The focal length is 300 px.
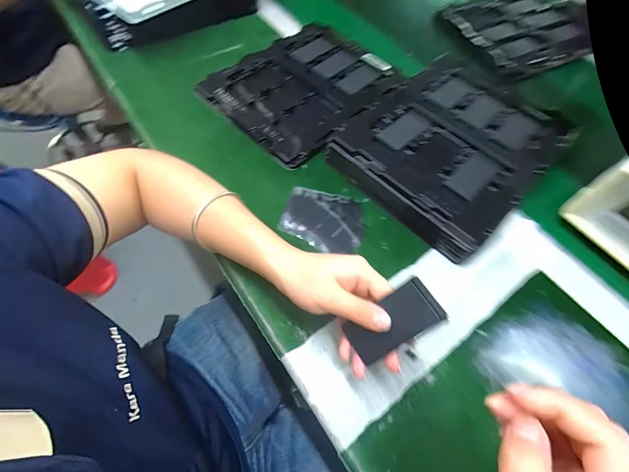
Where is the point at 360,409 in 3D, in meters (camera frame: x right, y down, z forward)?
(0.042, 0.160, 0.279)

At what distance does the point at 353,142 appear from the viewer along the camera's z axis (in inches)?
14.76

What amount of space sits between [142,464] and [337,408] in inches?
6.24

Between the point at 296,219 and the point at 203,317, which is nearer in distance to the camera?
the point at 296,219

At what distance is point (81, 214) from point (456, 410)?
370 mm

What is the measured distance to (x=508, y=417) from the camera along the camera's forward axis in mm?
156

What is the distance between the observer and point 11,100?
2.601ft

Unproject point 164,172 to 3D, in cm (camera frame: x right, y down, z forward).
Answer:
(-15.4, -6.5, 31.0)

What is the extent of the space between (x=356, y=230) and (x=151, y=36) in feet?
1.62

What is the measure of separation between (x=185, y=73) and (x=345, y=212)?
0.43 metres

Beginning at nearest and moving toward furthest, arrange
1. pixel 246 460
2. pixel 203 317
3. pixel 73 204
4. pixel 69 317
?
pixel 69 317, pixel 73 204, pixel 246 460, pixel 203 317

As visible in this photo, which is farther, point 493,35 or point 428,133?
point 493,35

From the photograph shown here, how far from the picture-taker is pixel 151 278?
791 millimetres

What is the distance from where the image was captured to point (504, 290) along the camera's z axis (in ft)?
1.12

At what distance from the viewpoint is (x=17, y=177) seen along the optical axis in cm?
22.9

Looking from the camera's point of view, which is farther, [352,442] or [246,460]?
[246,460]

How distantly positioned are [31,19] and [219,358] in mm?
888

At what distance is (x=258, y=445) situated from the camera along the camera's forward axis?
44.2 centimetres

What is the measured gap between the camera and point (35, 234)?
0.708ft

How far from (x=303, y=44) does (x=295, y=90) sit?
4.66 inches

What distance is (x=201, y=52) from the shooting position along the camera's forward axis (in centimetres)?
52.2

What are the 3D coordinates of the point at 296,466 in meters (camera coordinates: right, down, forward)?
(-0.026, 0.341, 0.448)

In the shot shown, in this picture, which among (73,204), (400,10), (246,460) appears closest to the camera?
(73,204)
